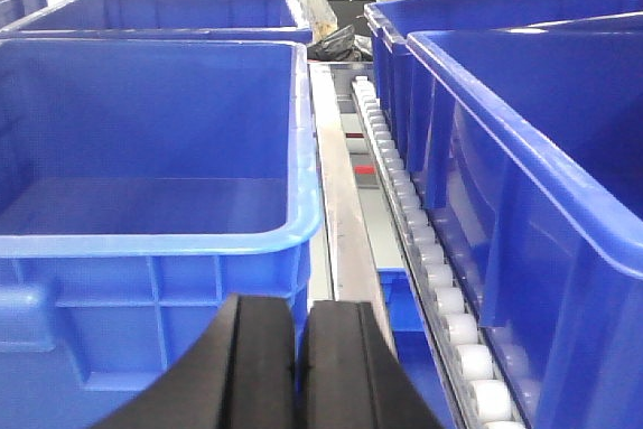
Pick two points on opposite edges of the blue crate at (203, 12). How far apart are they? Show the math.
Actual size ≈ 35.5 cm
Edges: (43, 10), (302, 14)
Size in the image = √((302 - 43)² + (14 - 10)²) = 259 px
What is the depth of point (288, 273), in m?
0.239
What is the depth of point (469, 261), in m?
0.493
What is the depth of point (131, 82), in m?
0.598
